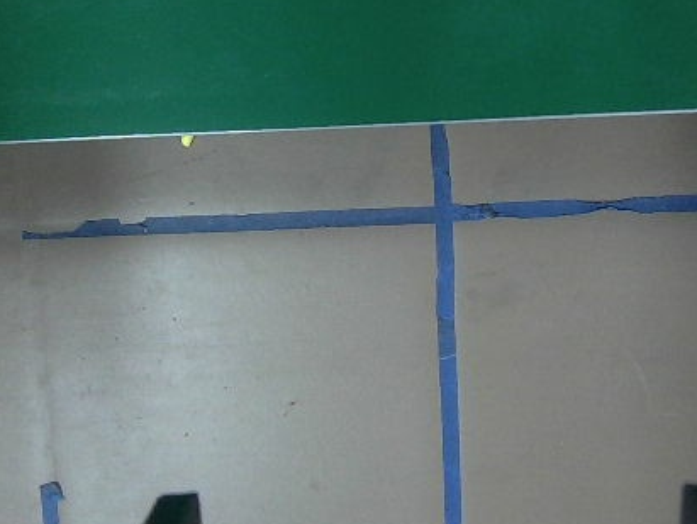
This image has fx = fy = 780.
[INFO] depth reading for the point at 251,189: 18.2 inches.
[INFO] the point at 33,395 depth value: 19.4 inches.
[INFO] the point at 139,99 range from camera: 15.1 inches.
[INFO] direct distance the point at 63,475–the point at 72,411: 1.6 inches.
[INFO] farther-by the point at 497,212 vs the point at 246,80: 2.9 inches.
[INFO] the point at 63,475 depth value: 19.7 inches.
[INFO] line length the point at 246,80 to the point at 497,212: 6.5 inches.
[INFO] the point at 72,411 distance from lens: 19.4 inches.
